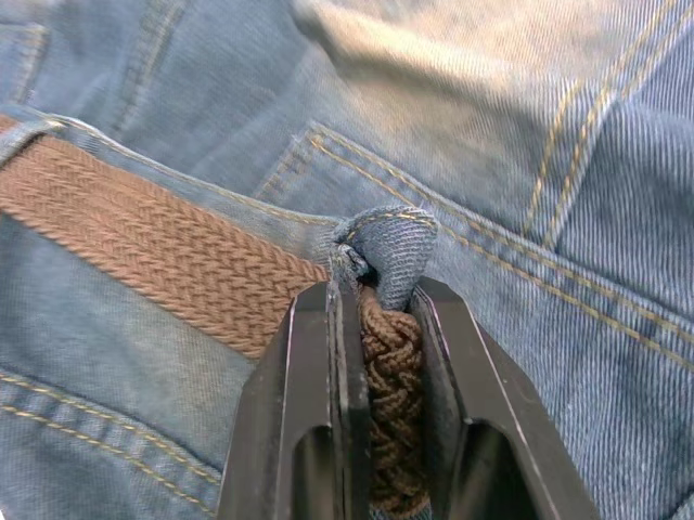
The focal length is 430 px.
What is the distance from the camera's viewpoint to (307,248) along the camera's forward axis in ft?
0.35

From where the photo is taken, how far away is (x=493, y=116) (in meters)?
0.12

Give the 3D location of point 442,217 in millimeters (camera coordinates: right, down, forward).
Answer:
(27, -10, 115)

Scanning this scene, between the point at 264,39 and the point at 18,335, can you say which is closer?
the point at 18,335

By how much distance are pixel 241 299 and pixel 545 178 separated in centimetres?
8.2

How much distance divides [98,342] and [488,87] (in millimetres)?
128

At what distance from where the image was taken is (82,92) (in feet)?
0.58

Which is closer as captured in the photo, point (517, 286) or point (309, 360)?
point (309, 360)

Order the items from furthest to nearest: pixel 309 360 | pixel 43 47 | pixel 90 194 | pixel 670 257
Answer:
pixel 43 47
pixel 90 194
pixel 670 257
pixel 309 360

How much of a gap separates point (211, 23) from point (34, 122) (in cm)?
7.8

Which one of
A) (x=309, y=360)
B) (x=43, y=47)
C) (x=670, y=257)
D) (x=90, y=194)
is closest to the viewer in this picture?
(x=309, y=360)

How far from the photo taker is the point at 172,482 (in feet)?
0.31

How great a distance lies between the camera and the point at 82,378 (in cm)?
10.8

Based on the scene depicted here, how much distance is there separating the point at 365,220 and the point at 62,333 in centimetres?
9.0

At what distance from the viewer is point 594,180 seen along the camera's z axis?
0.10 metres

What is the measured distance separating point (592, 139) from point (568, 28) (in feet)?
0.15

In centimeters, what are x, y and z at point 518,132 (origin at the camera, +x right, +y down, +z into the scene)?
(4.6, -3.2, 11.1)

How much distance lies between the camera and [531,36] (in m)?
0.13

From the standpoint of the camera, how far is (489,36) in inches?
5.17

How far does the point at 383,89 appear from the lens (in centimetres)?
13.6

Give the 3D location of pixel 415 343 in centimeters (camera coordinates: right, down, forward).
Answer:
(1.2, 1.6, 7.2)

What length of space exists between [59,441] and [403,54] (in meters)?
0.15

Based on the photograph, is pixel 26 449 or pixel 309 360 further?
pixel 26 449
